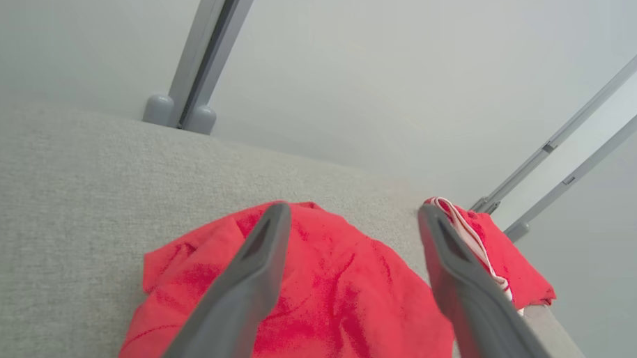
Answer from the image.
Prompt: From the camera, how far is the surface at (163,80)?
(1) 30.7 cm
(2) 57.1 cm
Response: (2) 57.1 cm

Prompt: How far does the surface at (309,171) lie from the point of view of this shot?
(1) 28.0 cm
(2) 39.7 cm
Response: (2) 39.7 cm

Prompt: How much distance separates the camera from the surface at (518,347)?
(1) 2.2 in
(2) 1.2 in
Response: (1) 2.2 in

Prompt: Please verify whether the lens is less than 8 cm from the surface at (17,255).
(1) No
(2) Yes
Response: (1) No

